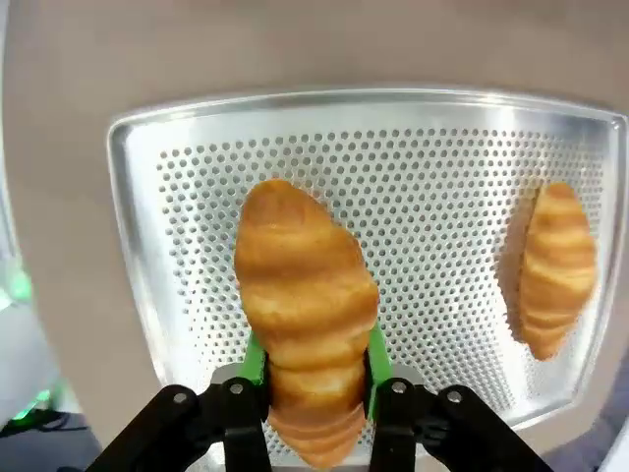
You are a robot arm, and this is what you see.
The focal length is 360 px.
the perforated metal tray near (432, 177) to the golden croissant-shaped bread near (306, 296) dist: 15.1cm
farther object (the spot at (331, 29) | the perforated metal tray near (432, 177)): the perforated metal tray near (432, 177)
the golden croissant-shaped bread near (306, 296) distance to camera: 10.8cm
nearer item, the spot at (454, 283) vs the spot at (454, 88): the spot at (454, 88)
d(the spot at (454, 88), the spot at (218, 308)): 21.6cm
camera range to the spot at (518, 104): 20.7cm
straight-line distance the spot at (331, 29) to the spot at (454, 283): 19.2cm
